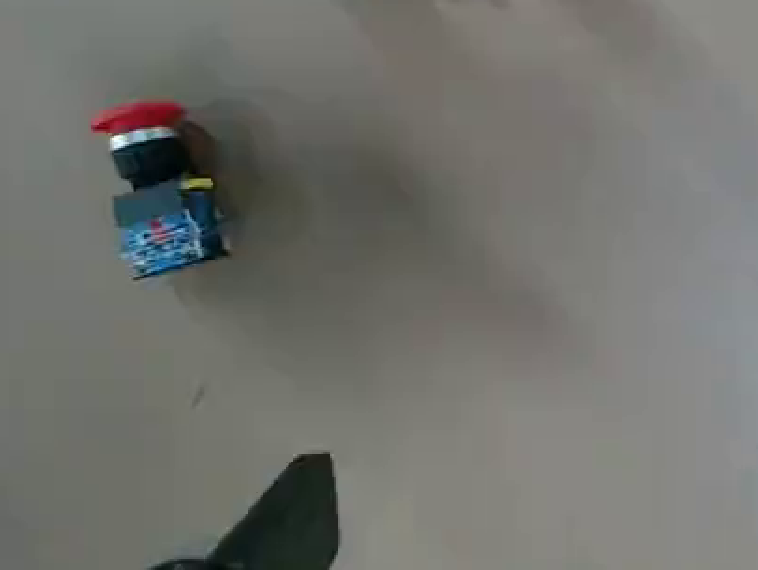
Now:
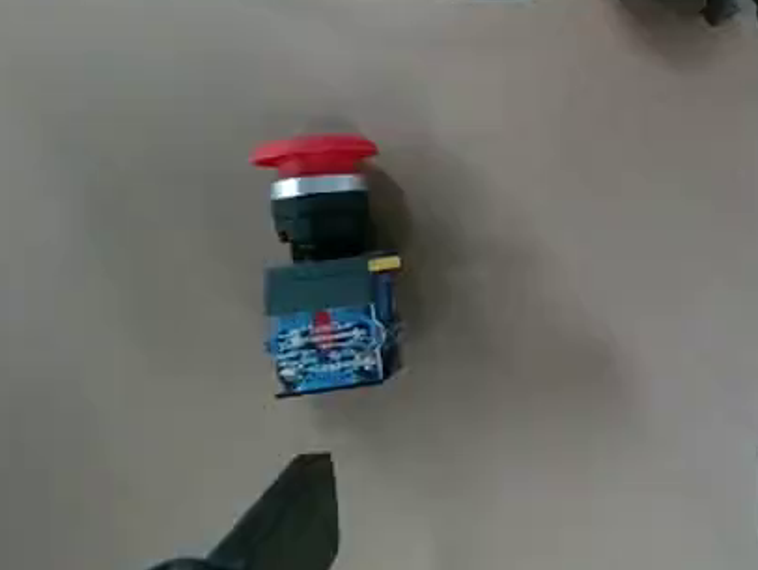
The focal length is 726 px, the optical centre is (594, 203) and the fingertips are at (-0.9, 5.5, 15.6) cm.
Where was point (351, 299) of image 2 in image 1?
[174, 209]
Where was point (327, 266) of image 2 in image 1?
[155, 189]
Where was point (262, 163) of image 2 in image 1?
[98, 128]
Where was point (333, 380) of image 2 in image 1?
[168, 262]
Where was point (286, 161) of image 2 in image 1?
[114, 123]
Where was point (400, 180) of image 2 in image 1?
[205, 124]
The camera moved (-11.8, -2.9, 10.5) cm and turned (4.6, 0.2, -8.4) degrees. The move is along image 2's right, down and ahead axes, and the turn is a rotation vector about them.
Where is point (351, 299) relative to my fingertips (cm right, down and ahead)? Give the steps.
Same point in image 1: (174, 209)
Lens distortion: small
With the camera's turn undone = (174, 209) rotated by (-4.6, -0.2, 8.4) degrees = (170, 205)
Parallax in x = 170 - 351 = -181 px
Pixels from centre = 170 - 594 = -424 px
Depth = (focal length * move right - pixels from centre * move ahead) / parallax = (726 * (-11.8) - (-424) * 10.5) / (-181) = (-8566.8 - (-4452)) / (-181) = -4114.8 / (-181) = 22.7 cm
Right of the camera = (x - centre x) * depth / focal length = (351 - 594) * 22.7 / 726 = -7.6 cm
Down from the camera = (y - centre y) * depth / focal length = (299 - 203) * 22.7 / 726 = 3.0 cm
Offset = (right, down, depth) - fingertips = (-7.6, 3.0, 22.7) - (-0.9, 5.5, 15.6) = (-6.7, -2.5, 7.1) cm
If I closed now, would that point be between the fingertips? no
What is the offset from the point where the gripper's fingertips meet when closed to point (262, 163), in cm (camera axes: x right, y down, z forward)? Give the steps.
Same point in image 1: (98, 128)
Lens distortion: small
With the camera's turn undone = (98, 128) rotated by (-4.6, -0.2, 8.4) degrees = (111, 115)
Parallax in x = 111 - 262 = -151 px
Pixels from centre = 111 - 594 = -483 px
Depth = (focal length * move right - pixels from centre * move ahead) / parallax = (726 * (-11.8) - (-483) * 10.5) / (-151) = (-8566.8 - (-5071.5)) / (-151) = -3495.3 / (-151) = 23.1 cm
Right of the camera = (x - centre x) * depth / focal length = (262 - 594) * 23.1 / 726 = -10.6 cm
Down from the camera = (y - centre y) * depth / focal length = (163 - 203) * 23.1 / 726 = -1.3 cm
Offset = (right, down, depth) - fingertips = (-10.6, -1.3, 23.1) - (-0.9, 5.5, 15.6) = (-9.7, -6.8, 7.5) cm
If I closed now, would that point be between the fingertips? no
